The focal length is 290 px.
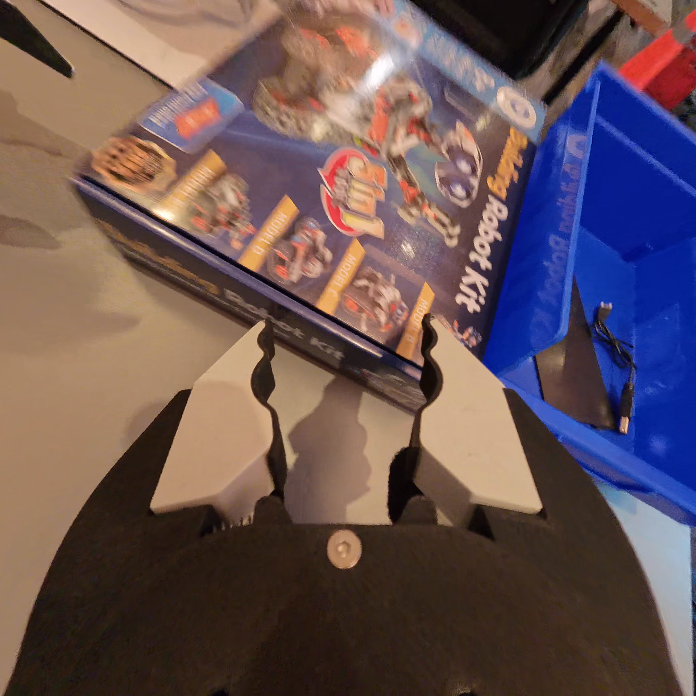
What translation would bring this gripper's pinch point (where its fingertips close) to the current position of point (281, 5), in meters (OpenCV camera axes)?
(-0.069, -0.338, 0.148)

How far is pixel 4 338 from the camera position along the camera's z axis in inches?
6.03

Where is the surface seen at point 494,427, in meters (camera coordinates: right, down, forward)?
(0.039, 0.021, 0.077)

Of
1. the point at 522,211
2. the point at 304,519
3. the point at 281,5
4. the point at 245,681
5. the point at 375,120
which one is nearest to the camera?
the point at 245,681

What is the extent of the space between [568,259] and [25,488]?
286 mm

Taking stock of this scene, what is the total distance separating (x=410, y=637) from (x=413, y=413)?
173mm

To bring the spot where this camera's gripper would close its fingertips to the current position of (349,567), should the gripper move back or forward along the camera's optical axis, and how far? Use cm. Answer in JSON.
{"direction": "back", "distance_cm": 10.5}

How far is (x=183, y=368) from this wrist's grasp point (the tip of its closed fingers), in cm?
10.4

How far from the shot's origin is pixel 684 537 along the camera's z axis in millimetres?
246

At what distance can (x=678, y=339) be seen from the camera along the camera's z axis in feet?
0.86

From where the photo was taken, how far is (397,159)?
0.635 feet

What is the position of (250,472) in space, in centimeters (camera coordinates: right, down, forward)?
(-2.2, 2.8, 6.6)

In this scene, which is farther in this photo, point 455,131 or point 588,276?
point 588,276

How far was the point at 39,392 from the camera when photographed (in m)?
0.15

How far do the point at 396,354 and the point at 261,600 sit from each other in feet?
0.40

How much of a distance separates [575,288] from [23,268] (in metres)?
0.43

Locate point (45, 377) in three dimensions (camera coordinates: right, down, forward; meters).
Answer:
(-0.159, 0.015, 0.153)

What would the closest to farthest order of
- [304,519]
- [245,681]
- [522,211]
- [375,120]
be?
[245,681] < [304,519] < [375,120] < [522,211]

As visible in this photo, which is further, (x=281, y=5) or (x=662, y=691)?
(x=281, y=5)

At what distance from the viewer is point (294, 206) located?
0.16m

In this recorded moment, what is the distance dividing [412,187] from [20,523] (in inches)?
10.76

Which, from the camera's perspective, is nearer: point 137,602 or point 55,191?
point 137,602

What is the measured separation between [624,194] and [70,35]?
500 mm

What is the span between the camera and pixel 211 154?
0.500 ft

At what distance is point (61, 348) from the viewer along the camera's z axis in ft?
0.52

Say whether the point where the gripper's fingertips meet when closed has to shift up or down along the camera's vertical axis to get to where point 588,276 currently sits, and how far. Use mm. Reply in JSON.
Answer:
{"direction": "up", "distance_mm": 61}

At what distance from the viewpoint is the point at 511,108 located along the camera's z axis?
262 mm
